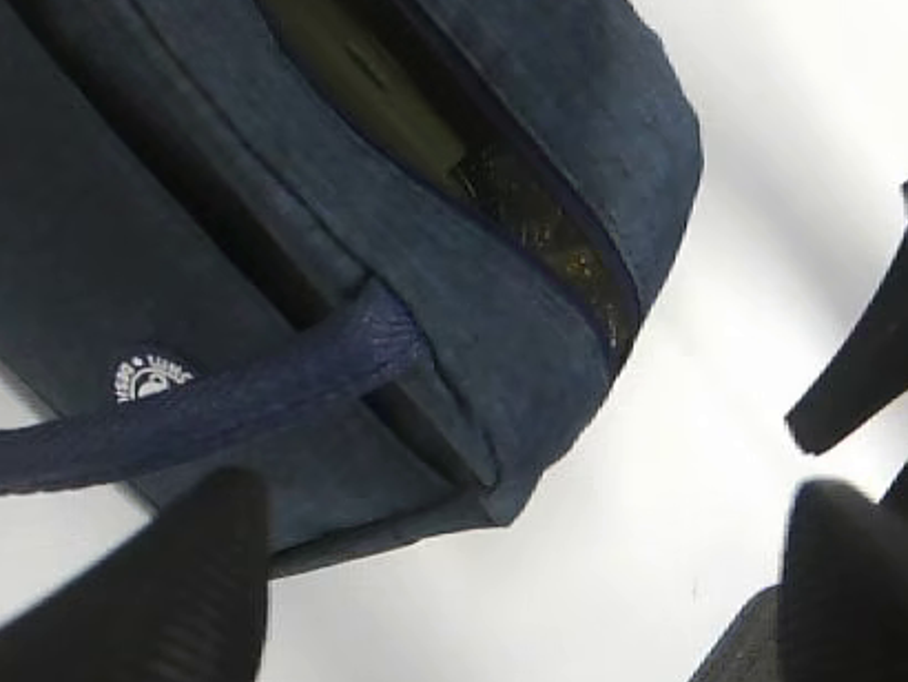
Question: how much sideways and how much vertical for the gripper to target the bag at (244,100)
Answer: left by 0.056m; up by 0.030m

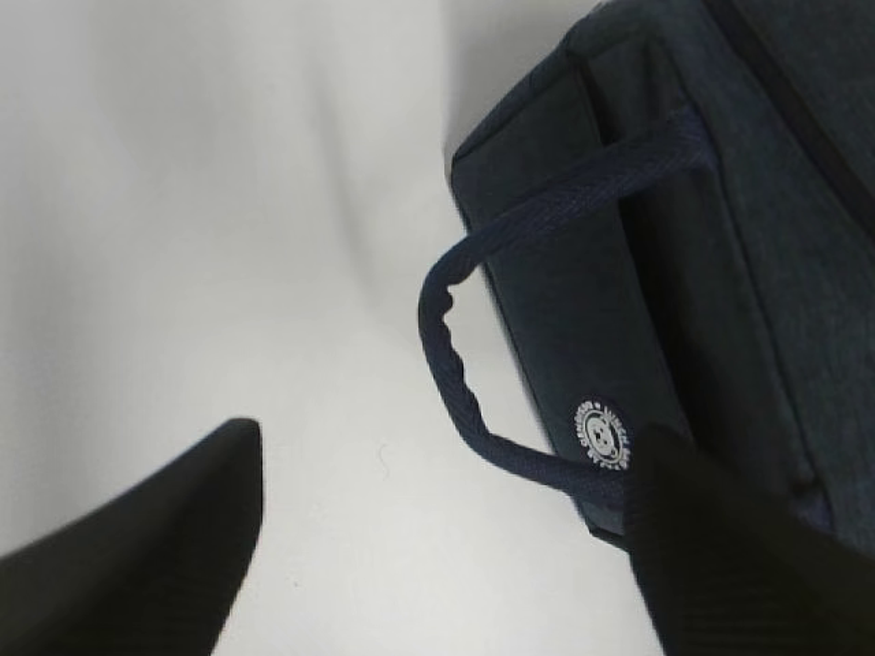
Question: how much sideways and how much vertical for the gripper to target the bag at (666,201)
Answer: right by 0.068m; up by 0.028m

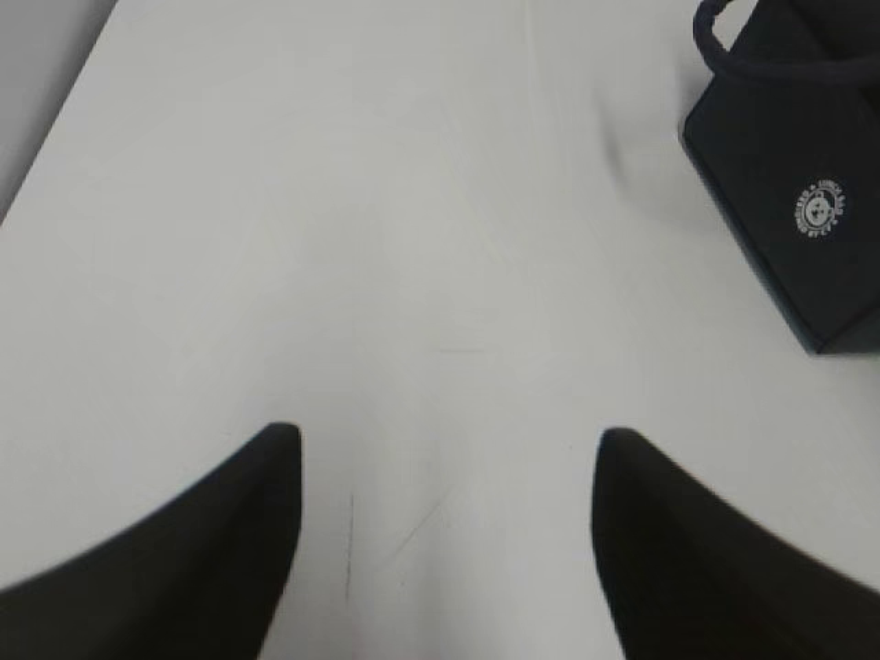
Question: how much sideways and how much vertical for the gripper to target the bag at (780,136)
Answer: right by 0.209m; up by 0.019m

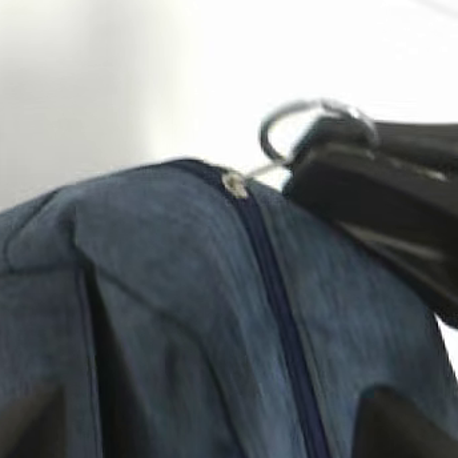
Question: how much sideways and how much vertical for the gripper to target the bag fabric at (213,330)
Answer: left by 0.000m; up by 0.010m

